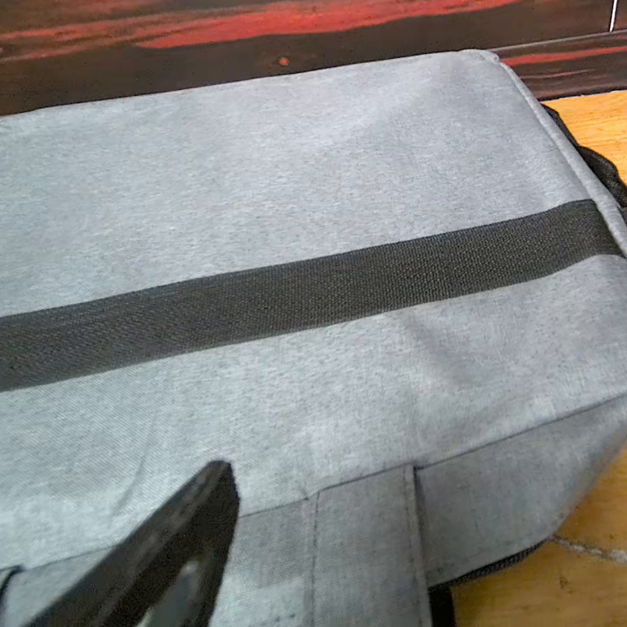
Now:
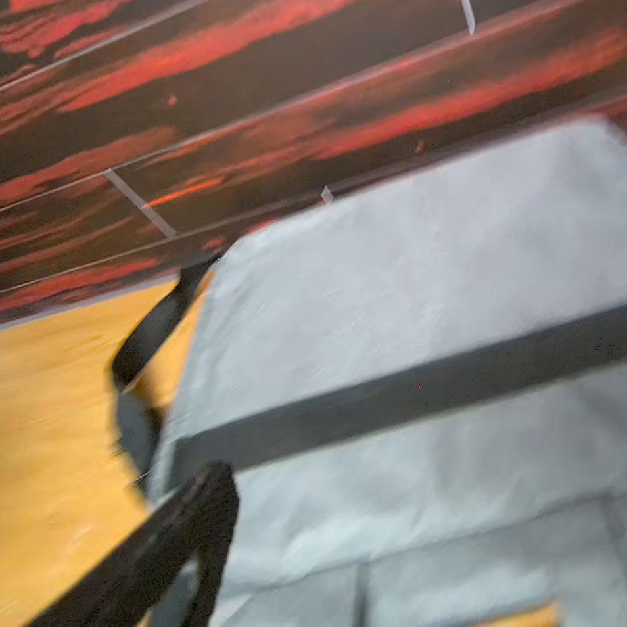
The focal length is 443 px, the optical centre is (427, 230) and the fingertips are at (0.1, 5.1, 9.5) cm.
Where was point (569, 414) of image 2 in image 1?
[390, 351]
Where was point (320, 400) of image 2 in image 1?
[28, 320]
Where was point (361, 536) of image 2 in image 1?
[24, 527]
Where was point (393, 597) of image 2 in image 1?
out of view
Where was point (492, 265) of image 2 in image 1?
[332, 171]
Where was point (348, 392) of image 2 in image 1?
[77, 310]
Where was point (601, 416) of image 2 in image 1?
[433, 354]
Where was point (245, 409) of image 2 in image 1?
out of view
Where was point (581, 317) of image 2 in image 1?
[430, 235]
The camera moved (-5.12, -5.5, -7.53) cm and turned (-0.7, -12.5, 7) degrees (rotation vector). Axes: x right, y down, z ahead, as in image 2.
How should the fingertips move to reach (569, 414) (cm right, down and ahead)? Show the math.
In image 1: (390, 351)
Lens distortion: small, but non-square pixels can throw off triangulation
Estimated depth ≈ 25.0 cm
Right of the camera ≈ 8.0 cm
Down from the camera ≈ 9.7 cm
From the fingertips = (right, down, depth) - fingertips = (8.0, 9.7, 25.0) - (0.1, 5.1, 9.5) = (7.9, 4.6, 15.5) cm
Is that point where the fingertips would close? no
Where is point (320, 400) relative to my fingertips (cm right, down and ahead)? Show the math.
In image 1: (28, 320)
Lens distortion: small
With the camera's turn undone = (28, 320) rotated by (0.7, 12.5, -7) degrees = (188, 337)
Disparity in x = 188 - 320 = -132 px
Pixels from centre = 188 - 427 = -239 px
Depth = (focal length * move right - pixels from centre * move ahead) / disparity = (443 * (-5.12) - (-239) * (-7.53)) / (-132) = (-2268.16 - 1799.67) / (-132) = -4067.83 / (-132) = 30.8 cm
Right of the camera ≈ -7.5 cm
Down from the camera ≈ 11.0 cm
From the fingertips = (right, down, depth) - fingertips = (-7.5, 11.0, 30.8) - (0.1, 5.1, 9.5) = (-7.6, 5.9, 21.3) cm
Is that point where the fingertips would close? no
